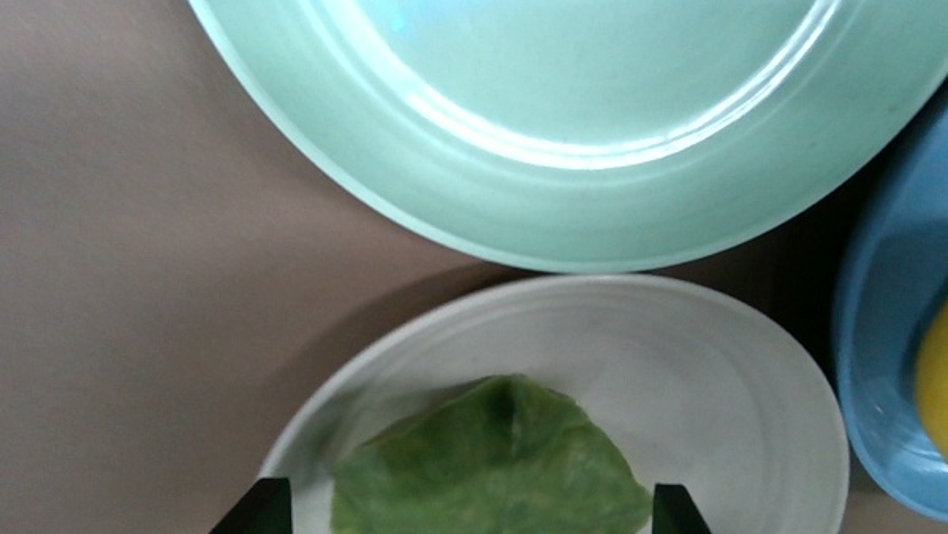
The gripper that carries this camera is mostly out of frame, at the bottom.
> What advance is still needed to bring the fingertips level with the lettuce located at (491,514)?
Something like 0.034 metres.
